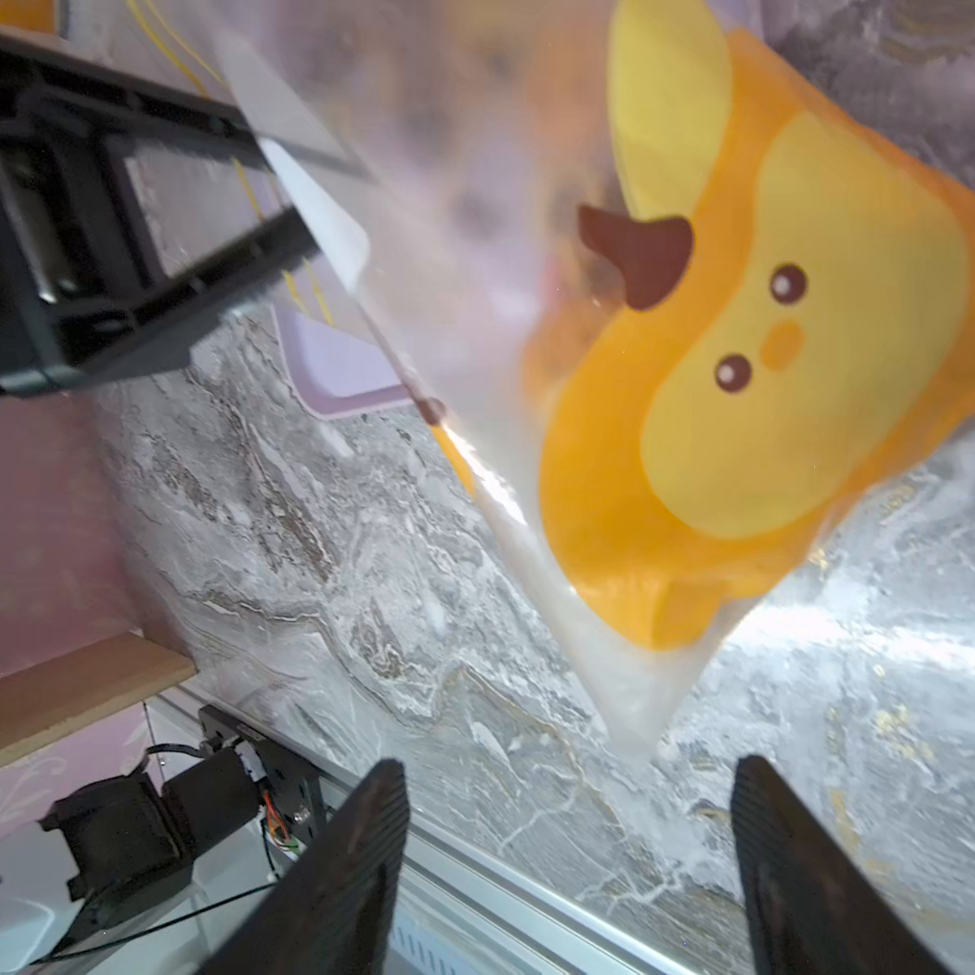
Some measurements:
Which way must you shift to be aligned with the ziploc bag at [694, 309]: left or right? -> right
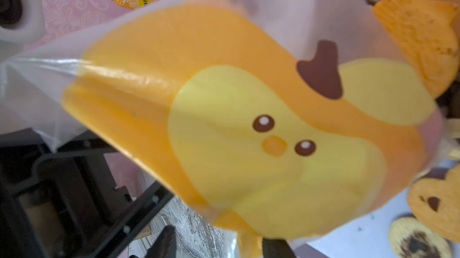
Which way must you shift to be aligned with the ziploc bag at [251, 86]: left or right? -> right
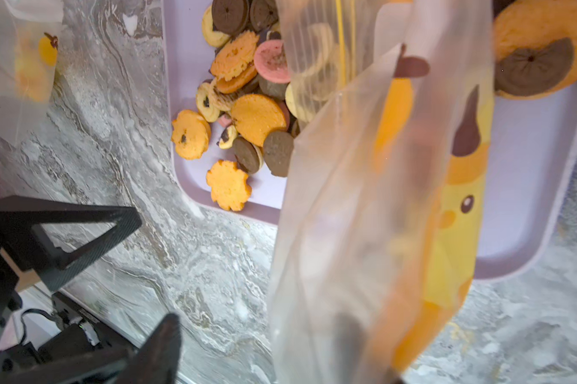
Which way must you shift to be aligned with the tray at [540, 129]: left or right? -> right
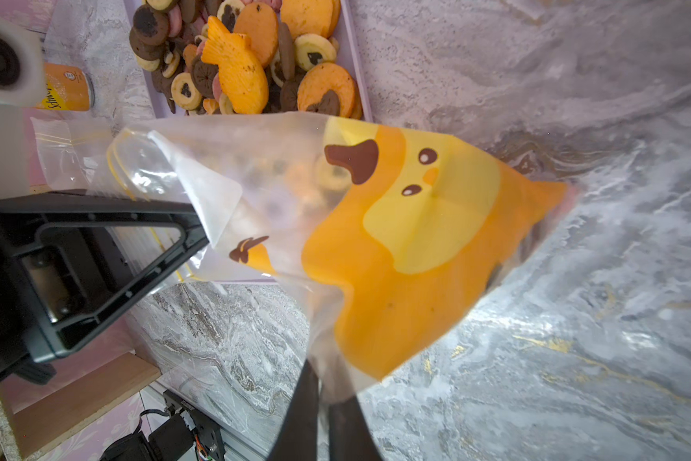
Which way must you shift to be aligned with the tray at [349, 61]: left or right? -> right
